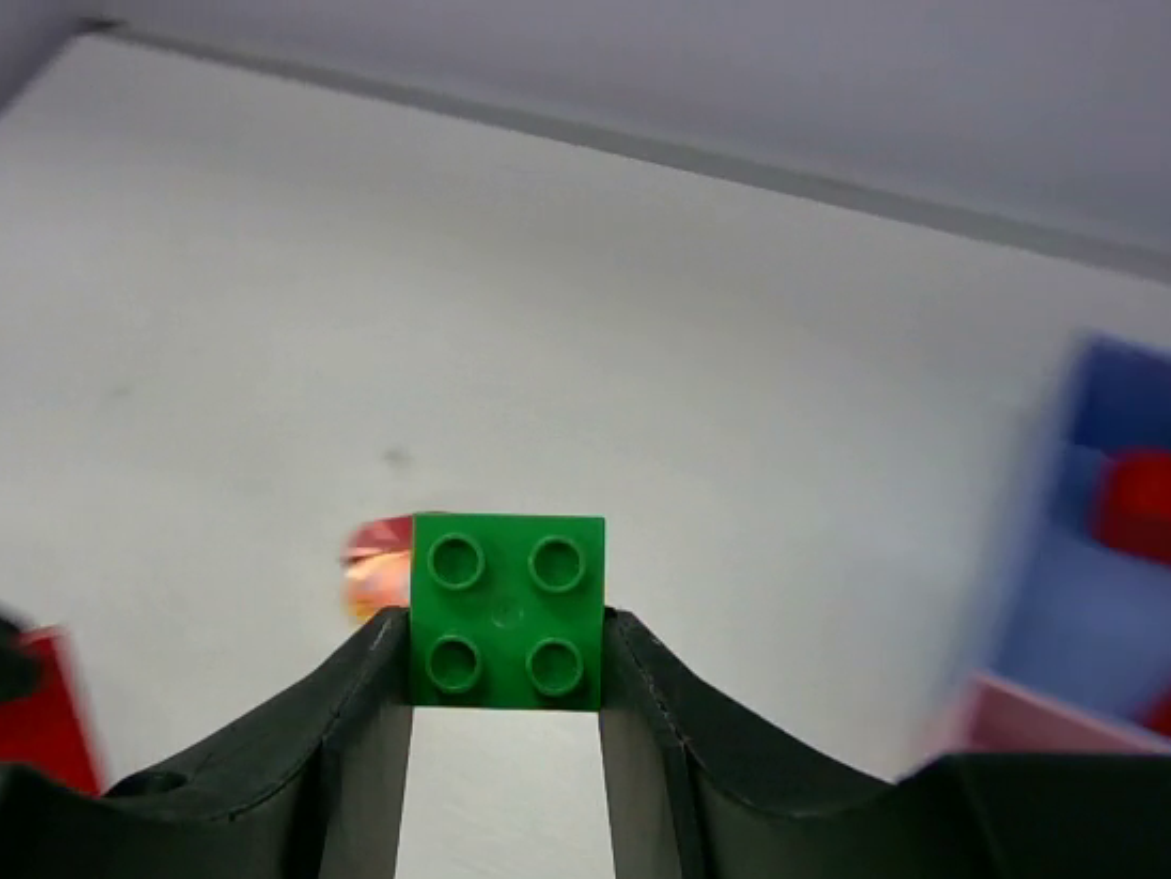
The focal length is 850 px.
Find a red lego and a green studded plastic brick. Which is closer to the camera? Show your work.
Red lego: at (1144, 518), depth ≈ 36.0 cm
Green studded plastic brick: at (507, 589), depth ≈ 13.5 cm
Depths: 13.5 < 36.0
Answer: green studded plastic brick
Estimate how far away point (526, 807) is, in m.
0.38
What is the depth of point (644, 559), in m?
0.42
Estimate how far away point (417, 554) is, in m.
0.14
